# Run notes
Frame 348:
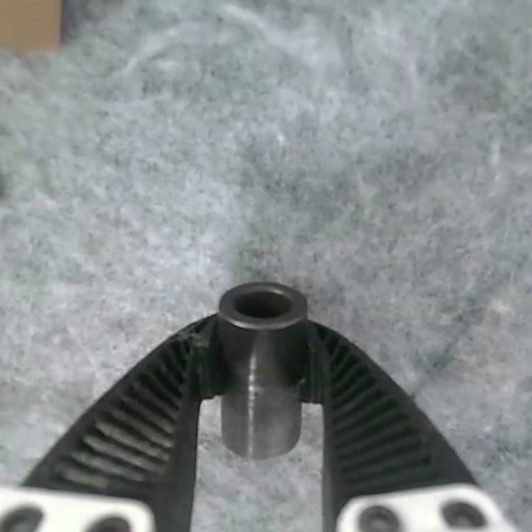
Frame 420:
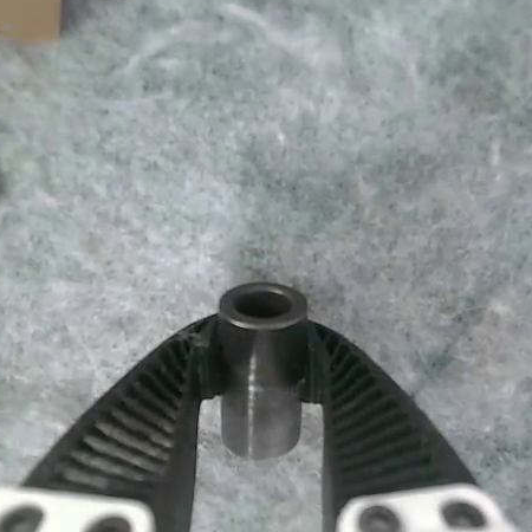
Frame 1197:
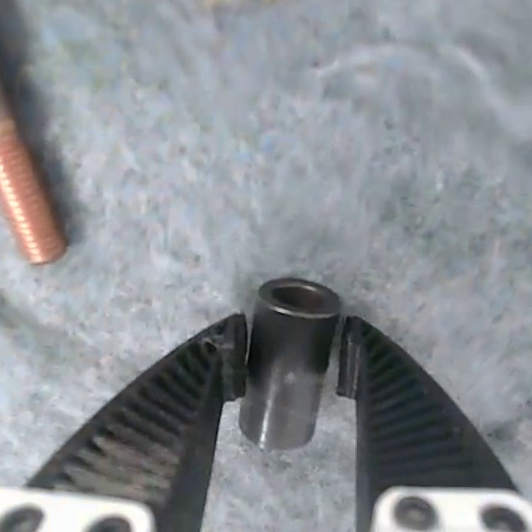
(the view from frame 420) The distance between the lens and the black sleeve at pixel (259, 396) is 0.112 m.
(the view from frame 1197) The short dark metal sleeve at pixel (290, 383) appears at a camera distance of 0.114 m.
